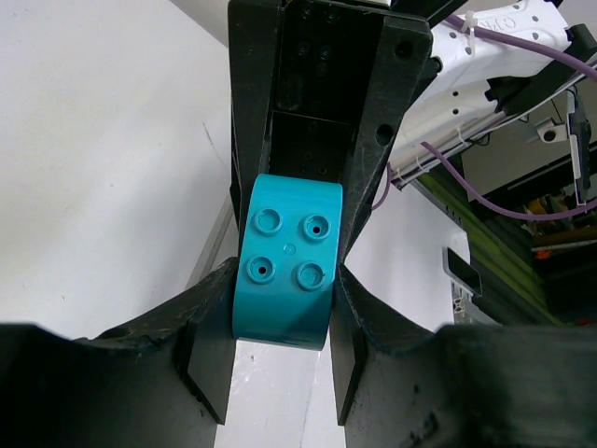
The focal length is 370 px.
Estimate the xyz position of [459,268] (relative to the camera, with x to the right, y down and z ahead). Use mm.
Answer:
(400, 102, 906)

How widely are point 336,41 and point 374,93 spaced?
0.029 metres

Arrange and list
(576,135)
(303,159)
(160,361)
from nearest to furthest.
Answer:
1. (160,361)
2. (303,159)
3. (576,135)

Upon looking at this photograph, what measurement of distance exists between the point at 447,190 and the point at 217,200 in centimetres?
318.3

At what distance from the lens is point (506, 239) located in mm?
3820

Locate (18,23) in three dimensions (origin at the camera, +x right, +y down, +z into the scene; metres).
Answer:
(-0.352, -0.255, 0.456)

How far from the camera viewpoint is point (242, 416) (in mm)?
425

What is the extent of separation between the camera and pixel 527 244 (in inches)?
164.41

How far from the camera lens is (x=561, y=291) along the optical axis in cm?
383.0

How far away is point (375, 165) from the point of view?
0.523ft

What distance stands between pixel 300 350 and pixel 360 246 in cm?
26.1

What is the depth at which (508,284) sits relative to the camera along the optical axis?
3.356 m

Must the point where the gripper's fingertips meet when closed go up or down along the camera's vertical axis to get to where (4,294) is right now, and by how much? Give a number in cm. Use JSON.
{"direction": "down", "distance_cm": 4.6}

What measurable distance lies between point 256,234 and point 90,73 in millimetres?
500

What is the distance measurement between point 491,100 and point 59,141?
0.519 metres

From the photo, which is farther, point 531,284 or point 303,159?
point 531,284

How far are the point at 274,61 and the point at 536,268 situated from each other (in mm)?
4761

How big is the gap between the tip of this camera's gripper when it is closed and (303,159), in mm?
72

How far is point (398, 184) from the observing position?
0.897 metres

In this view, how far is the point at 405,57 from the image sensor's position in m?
0.148

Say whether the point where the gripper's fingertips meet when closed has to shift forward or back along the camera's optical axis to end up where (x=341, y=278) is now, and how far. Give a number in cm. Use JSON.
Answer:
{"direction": "back", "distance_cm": 3.0}

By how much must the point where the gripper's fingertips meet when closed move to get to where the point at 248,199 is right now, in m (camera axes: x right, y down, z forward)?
(-0.016, -0.029, 0.010)

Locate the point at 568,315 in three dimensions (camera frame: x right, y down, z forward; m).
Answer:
(2.761, 0.896, 3.703)

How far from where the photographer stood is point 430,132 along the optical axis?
47.4 centimetres

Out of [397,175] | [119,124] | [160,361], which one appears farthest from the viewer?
[397,175]

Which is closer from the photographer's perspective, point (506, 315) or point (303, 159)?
point (303, 159)

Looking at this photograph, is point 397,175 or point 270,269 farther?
point 397,175
